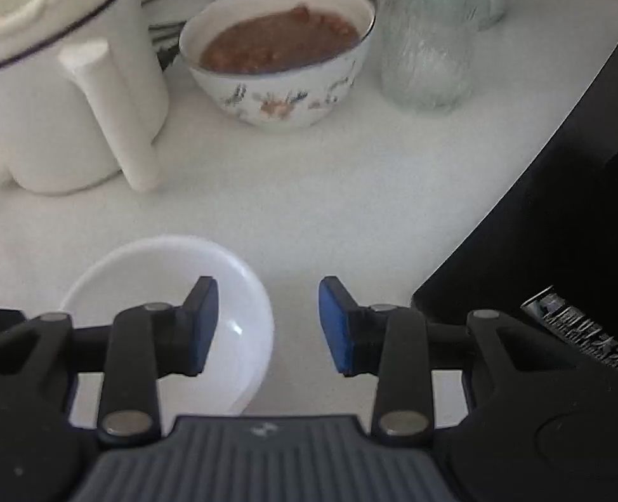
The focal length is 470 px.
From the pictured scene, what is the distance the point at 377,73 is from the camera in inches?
15.35

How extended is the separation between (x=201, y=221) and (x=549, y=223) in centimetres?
23.2

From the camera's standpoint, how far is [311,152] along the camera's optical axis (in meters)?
0.344

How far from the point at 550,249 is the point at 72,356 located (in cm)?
26.4

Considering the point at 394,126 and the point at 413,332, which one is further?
the point at 394,126

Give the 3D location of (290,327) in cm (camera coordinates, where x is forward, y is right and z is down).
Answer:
(26.7, -1.0, 4.4)

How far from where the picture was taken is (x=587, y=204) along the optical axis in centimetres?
27.6

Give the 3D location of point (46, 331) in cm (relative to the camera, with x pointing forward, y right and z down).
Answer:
(8.1, -5.0, 1.8)

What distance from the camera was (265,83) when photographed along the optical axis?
0.287 metres

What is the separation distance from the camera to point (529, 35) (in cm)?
41.1

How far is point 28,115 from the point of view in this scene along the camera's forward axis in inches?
10.68

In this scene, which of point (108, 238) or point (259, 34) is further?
point (259, 34)

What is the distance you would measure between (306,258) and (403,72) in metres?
0.167

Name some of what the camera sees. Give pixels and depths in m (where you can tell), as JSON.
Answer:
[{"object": "empty white bowl", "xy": [146, 278], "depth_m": 0.255}, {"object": "white electric pot", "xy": [38, 68], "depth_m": 0.245}, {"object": "cooktop", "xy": [609, 227], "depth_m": 0.263}, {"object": "glass tumbler", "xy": [425, 37]}]

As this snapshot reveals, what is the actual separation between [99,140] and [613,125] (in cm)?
40.7

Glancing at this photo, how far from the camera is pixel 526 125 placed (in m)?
0.340

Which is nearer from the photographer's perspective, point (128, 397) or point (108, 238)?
point (128, 397)

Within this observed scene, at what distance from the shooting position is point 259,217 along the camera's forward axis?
0.314 meters
